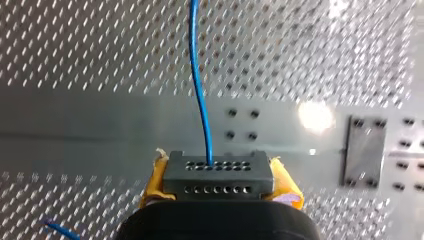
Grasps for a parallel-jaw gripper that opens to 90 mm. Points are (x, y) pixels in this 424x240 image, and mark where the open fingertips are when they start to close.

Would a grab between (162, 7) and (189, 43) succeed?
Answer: No

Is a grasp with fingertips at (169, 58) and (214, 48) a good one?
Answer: Yes

